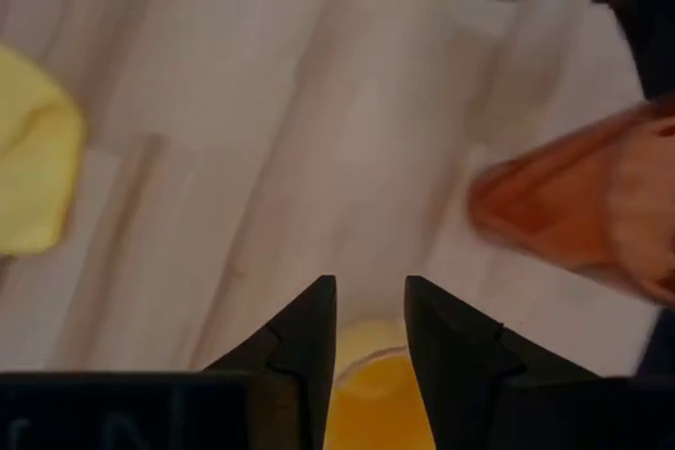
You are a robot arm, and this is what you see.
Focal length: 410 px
how far to the yellow cloth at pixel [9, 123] from gripper tips in each direction -> left: 22.2 centimetres, up: 3.2 centimetres and forward: 16.8 centimetres
